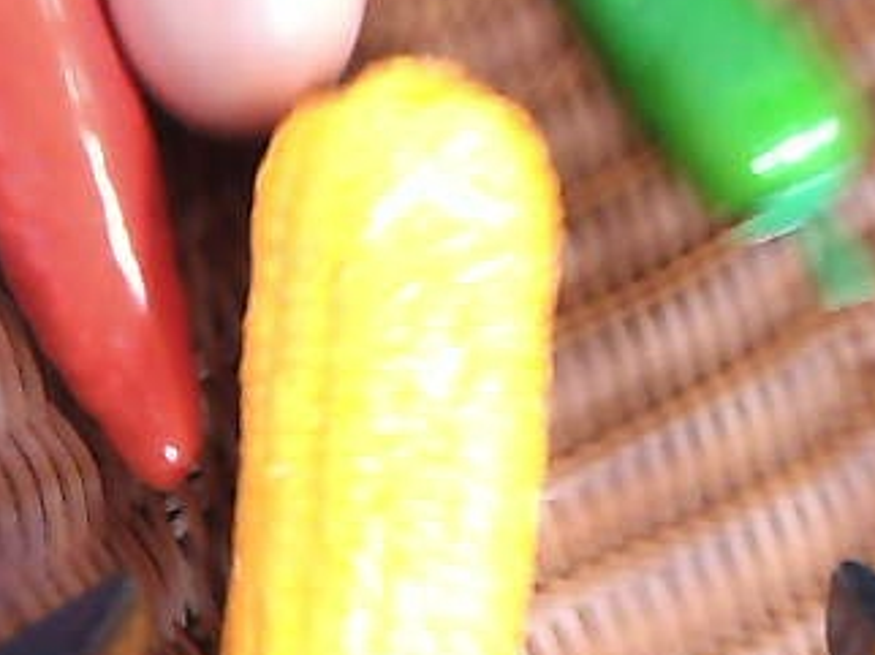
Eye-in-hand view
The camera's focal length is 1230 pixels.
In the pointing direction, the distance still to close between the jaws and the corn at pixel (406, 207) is 6.2 centimetres.
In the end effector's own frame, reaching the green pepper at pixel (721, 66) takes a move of 3.7 centimetres to the right, 3.7 centimetres up and 9.8 centimetres forward.
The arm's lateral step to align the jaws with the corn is 1.3 centimetres to the left.
